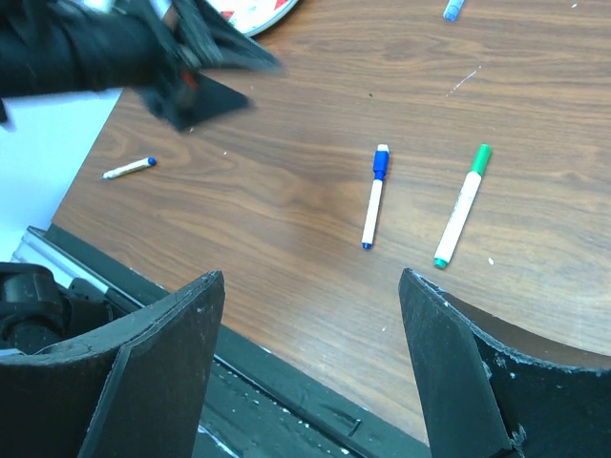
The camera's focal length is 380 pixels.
tool tip to the green cap at x=482, y=159 ... 26.4 cm
